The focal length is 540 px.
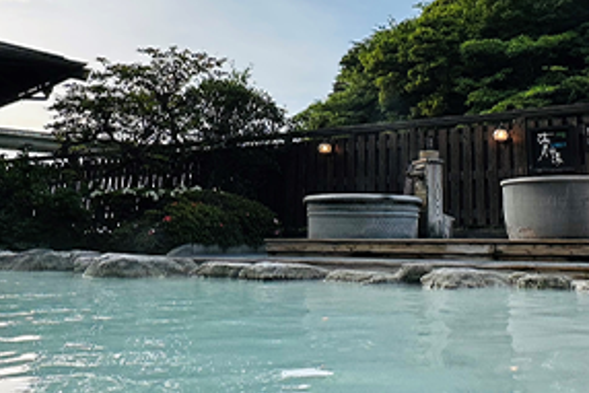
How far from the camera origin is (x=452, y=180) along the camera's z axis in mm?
8106

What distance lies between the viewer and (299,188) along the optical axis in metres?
9.60

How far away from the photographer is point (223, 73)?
35.4 feet

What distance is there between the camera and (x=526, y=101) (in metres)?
11.6

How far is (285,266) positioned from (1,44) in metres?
6.25

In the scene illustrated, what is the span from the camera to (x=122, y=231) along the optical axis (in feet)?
27.4

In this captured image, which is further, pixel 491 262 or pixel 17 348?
pixel 491 262

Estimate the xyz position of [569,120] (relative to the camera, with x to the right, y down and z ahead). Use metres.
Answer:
(3.98, -1.10, 7.24)

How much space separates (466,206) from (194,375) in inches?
272

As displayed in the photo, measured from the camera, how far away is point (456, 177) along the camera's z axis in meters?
8.07

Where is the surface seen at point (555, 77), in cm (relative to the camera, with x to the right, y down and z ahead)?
(632, -289, 1210)

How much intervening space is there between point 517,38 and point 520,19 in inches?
34.2

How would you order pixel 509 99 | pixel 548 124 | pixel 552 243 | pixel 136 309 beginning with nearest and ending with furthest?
pixel 136 309 → pixel 552 243 → pixel 548 124 → pixel 509 99

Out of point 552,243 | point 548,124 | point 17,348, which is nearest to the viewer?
point 17,348

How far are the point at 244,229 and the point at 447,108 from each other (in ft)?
23.6

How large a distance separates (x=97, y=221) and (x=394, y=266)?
610cm

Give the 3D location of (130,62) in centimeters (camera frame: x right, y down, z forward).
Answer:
(-285, -244, 1018)

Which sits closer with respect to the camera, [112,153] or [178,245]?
[178,245]

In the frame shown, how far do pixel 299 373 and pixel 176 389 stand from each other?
35 centimetres

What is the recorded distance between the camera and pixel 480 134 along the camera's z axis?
792cm

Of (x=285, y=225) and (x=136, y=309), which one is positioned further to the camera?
(x=285, y=225)

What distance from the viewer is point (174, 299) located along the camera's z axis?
3.70m

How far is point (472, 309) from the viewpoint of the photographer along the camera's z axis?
9.17ft
